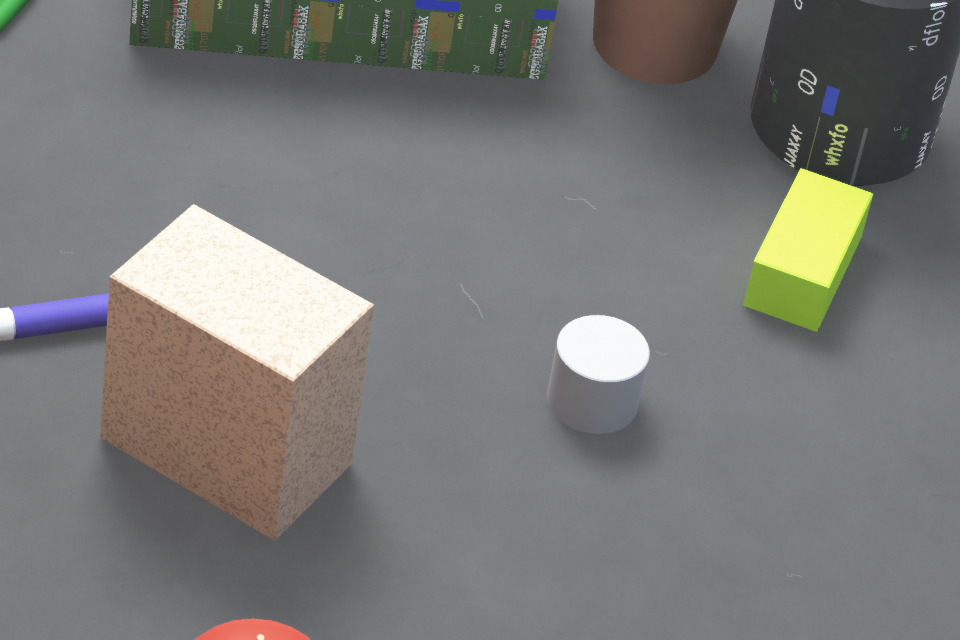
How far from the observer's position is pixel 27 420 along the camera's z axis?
1.268 metres

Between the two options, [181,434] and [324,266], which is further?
[324,266]

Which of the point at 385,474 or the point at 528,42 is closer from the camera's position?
the point at 385,474

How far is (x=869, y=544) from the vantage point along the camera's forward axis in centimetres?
127.5

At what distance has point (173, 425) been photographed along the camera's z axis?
1.234 metres

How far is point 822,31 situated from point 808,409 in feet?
0.524

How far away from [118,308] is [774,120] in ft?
1.095

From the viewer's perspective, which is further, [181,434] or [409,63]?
[409,63]

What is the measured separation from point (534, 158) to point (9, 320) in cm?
24.8

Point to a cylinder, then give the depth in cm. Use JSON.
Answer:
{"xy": [597, 374], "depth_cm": 127.9}

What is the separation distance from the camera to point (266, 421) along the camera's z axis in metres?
1.201

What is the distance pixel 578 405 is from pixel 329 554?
120 millimetres

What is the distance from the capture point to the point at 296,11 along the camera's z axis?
1.417m

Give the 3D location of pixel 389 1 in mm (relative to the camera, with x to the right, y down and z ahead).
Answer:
(-38, -135, 1413)

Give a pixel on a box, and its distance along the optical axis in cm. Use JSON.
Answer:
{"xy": [234, 370], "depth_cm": 119.5}

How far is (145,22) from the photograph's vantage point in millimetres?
1420

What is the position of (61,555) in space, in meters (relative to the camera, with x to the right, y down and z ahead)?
(-0.154, 0.086, 1.223)

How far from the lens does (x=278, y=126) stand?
4.606 feet

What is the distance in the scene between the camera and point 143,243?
1.344 metres
